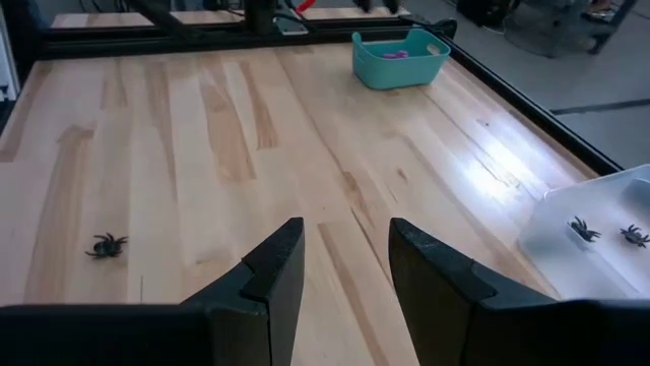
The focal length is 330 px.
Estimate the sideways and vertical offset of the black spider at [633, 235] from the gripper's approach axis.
right: 33.6 centimeters, down: 12.9 centimeters
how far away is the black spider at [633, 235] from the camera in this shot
36.4 centimeters
